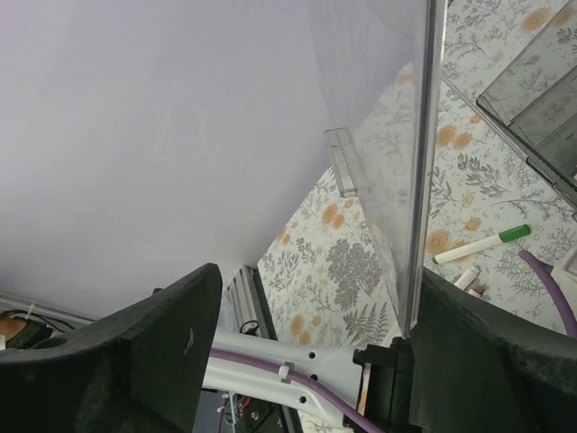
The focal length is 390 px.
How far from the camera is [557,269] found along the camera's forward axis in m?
0.276

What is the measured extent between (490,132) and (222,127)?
19.91 inches

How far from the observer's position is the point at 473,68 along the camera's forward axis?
603 mm

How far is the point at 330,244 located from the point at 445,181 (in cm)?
24.6

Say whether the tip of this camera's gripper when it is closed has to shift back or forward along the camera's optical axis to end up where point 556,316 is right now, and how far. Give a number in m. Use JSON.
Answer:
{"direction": "forward", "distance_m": 0.209}

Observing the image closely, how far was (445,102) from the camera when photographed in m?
0.624

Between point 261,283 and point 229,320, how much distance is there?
13.0 cm

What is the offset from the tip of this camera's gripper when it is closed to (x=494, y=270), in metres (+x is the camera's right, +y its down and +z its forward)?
(0.227, 0.041, 0.281)

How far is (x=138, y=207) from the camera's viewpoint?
2.782 ft

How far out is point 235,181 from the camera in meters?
0.870

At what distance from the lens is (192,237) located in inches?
35.90

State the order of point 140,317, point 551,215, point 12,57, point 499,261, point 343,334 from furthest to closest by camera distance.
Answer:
point 12,57
point 343,334
point 499,261
point 551,215
point 140,317

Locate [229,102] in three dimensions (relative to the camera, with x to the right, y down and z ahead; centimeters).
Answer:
(-11.6, -22.6, 78.5)

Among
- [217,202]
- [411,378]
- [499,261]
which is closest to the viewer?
[411,378]

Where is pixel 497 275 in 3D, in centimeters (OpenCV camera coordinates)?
(23.6, 6.7, 42.4)

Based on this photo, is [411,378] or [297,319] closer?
[411,378]

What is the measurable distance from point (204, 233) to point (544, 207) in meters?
0.693

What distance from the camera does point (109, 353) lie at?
71 mm

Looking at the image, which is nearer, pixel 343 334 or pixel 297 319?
pixel 343 334

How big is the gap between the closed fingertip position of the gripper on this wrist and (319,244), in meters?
0.600

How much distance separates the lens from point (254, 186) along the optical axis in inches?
34.93

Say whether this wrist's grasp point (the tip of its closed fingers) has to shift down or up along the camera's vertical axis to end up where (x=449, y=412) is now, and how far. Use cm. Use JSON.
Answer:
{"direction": "down", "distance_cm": 2.9}

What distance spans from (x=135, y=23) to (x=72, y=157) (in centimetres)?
27.8

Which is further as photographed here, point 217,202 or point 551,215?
point 217,202

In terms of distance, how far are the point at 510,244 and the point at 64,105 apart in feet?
2.470

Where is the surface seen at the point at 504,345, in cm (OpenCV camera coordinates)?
(3.9, 2.3, 6.8)

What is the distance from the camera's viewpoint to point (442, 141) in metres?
0.591
